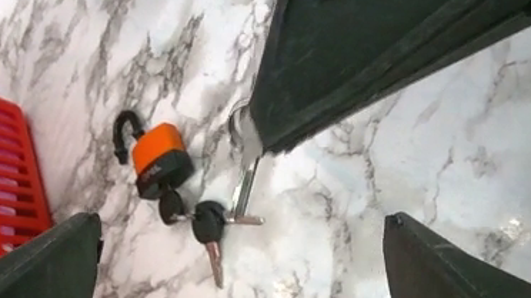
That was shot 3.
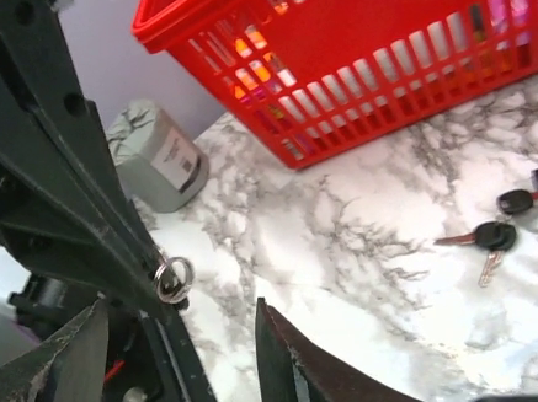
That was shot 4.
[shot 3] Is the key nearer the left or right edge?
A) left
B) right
A) left

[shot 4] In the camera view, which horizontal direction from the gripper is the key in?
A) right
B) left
A) right

